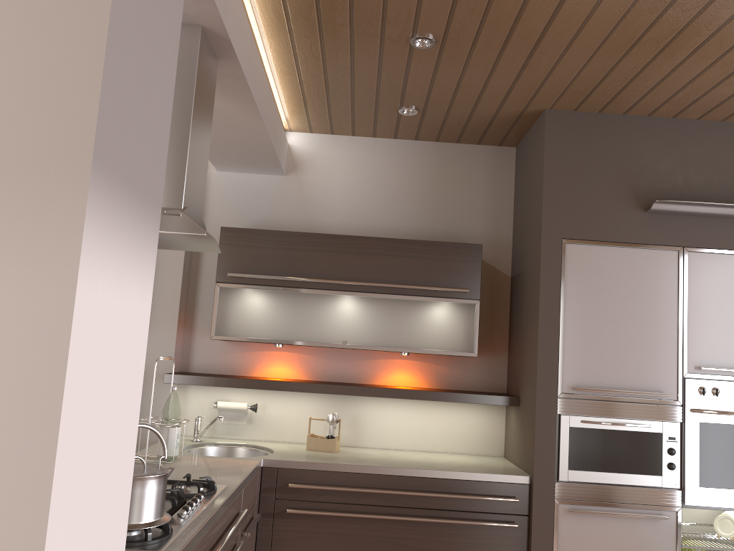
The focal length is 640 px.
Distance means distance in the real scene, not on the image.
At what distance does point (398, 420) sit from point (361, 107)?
172cm

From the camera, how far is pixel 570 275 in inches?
122

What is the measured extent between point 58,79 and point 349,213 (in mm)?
2616

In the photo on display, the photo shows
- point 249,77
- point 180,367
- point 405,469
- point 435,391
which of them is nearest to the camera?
point 249,77

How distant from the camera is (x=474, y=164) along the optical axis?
376 cm

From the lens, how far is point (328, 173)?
3.74 metres

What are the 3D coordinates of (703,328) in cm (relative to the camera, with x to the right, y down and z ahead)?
(163, 25, 307)

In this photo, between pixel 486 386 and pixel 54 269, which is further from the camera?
pixel 486 386

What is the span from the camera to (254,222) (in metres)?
3.70

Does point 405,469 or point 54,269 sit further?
point 405,469

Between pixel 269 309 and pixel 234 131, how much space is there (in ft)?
3.03

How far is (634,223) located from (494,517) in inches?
61.7

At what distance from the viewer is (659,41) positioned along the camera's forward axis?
8.07 ft

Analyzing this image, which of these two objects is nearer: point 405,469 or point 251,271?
point 405,469

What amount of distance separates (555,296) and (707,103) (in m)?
1.15

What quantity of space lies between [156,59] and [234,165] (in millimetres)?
2193

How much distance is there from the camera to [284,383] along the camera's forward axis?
329cm

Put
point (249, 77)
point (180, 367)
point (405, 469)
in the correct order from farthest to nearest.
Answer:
point (180, 367) > point (405, 469) > point (249, 77)

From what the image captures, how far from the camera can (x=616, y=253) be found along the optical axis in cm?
311

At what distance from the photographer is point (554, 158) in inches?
124

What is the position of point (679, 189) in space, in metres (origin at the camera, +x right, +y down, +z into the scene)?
(1.55, -0.42, 3.14)

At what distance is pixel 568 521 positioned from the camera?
9.69 feet

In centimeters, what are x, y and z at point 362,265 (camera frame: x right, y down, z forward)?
(-2, -5, 336)
